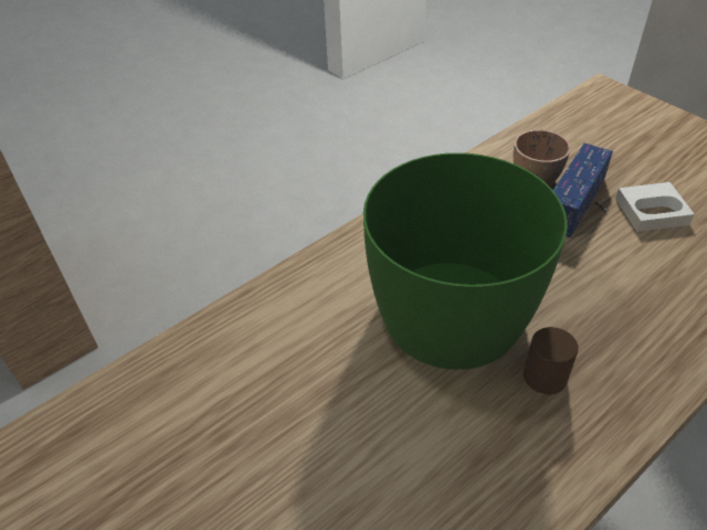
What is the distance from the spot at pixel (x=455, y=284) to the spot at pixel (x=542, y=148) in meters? 0.504 metres
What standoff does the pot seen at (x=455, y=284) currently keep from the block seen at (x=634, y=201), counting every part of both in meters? 0.231 metres
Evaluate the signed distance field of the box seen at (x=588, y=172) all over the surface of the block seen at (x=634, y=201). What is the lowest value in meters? 0.030 metres
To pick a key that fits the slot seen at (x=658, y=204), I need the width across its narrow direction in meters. 0.038 metres
